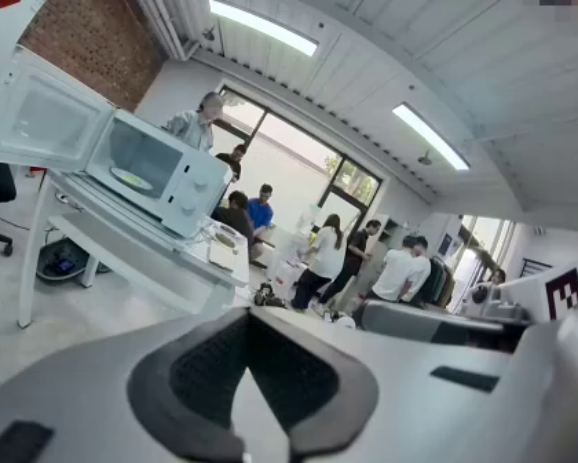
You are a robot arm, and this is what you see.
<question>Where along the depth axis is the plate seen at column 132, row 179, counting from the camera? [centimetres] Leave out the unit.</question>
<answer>51</answer>
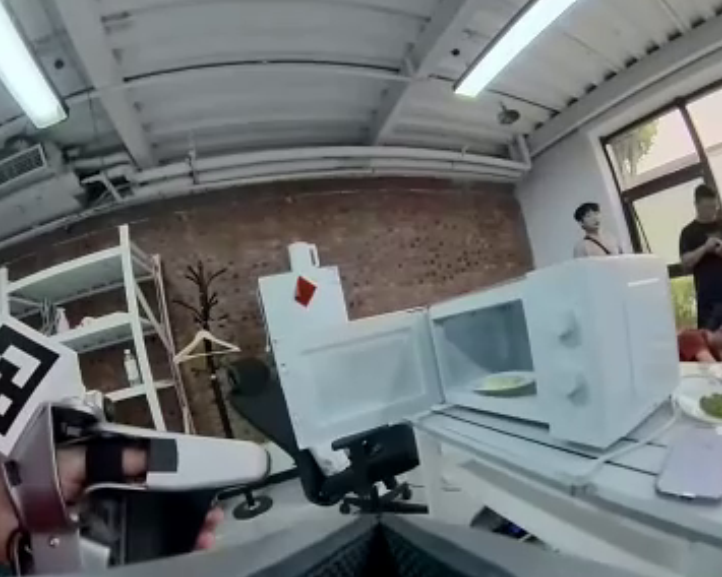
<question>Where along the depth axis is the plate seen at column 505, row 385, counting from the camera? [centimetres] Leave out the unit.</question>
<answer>51</answer>
